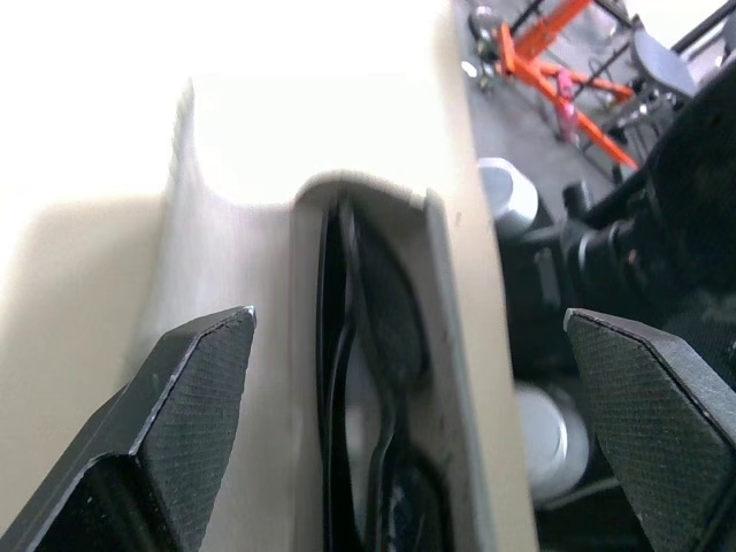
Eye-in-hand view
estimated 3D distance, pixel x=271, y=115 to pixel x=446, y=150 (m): 0.097
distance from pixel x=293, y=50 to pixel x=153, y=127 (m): 0.088
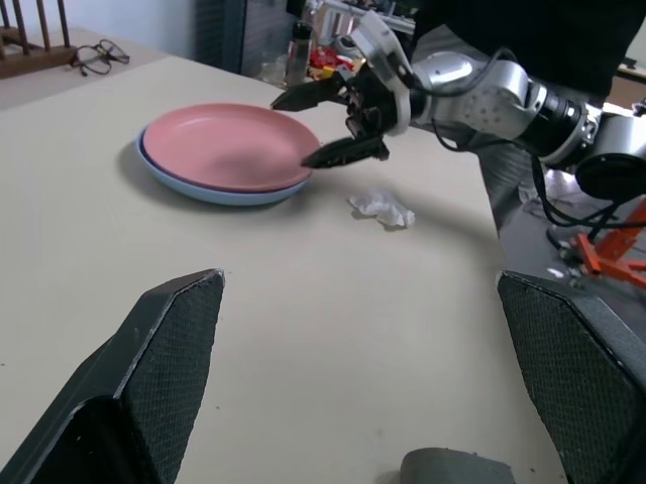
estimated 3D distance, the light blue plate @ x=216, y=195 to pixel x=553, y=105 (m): 0.336
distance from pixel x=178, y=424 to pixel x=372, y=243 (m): 0.336
